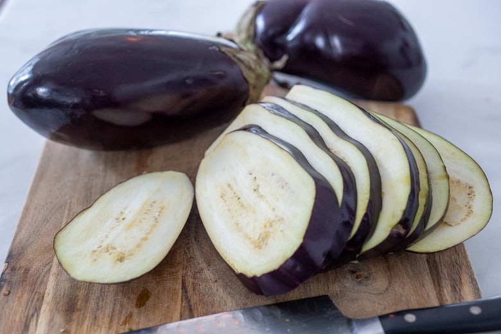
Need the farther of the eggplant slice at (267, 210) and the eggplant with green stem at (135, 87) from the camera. the eggplant with green stem
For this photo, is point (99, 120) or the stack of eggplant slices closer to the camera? the stack of eggplant slices
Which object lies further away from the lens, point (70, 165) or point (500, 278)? point (70, 165)
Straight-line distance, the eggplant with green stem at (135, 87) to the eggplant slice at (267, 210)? 14.6 centimeters
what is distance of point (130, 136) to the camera 58.1 centimeters
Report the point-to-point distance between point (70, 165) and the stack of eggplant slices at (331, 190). 23.0 centimeters
